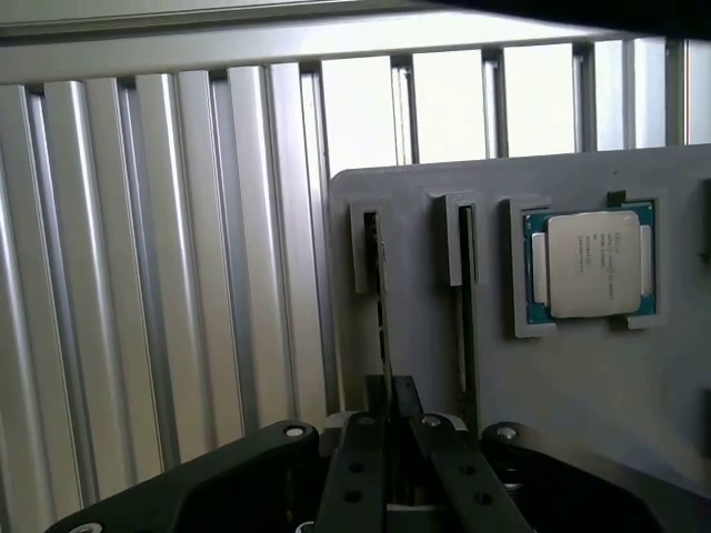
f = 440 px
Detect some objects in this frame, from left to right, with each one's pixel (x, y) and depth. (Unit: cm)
- silver CPU processor: [586, 264], 17.1 cm
- gray plastic tray: [632, 394], 19.1 cm

